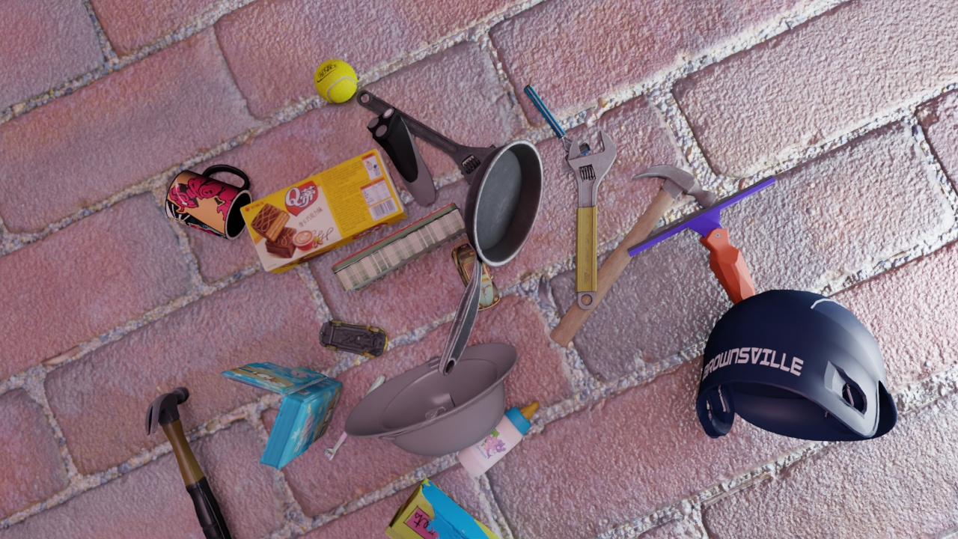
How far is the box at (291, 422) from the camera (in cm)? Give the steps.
Edge pixels: (232, 380), (335, 380)
Physical span ≈ 14.6 cm
Apparent span = 335 - 232 = 103 px
Focal length ≈ 690 px
Distance from the camera = focal length × physical span / apparent span = 690 × 14.6 / 103 = 97.8 cm
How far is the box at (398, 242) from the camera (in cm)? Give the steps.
Edge pixels: (338, 280), (461, 215)
Physical span ≈ 20.9 cm
Apparent span = √((461 - 338)² + (280 - 215)²) = 139 px
Distance from the camera = focal length × physical span / apparent span = 690 × 20.9 / 139 = 103.7 cm
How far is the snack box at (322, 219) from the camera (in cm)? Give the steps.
Edge pixels: (254, 243), (392, 181)
Physical span ≈ 23.4 cm
Apparent span = √((392 - 254)² + (243 - 181)²) = 151 px
Distance from the camera = focal length × physical span / apparent span = 690 × 23.4 / 151 = 106.9 cm
